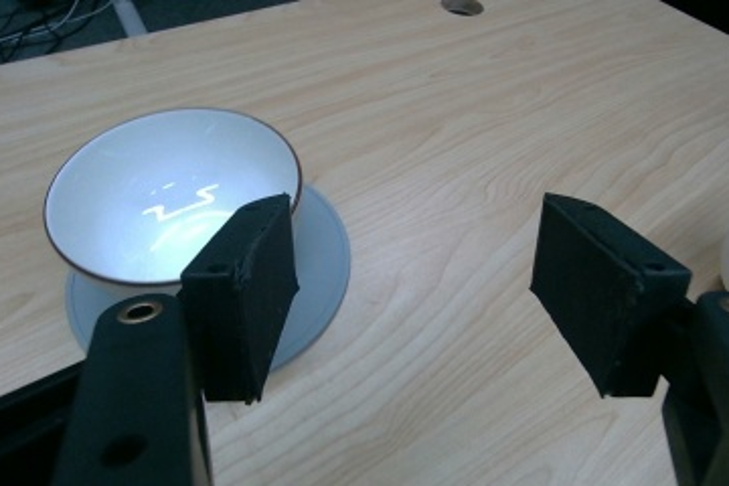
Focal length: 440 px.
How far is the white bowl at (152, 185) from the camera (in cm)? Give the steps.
True span: about 11.5 cm
Edges: (65, 256), (268, 126)
Span in pixels = sqrt((268 - 65)^2 + (256 - 126)^2) = 241 px
Depth = focal length * true span / span in pixels = 440 * 11.5 / 241 = 21.0 cm
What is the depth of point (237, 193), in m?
0.226
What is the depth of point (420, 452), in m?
0.208
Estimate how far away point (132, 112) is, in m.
0.336
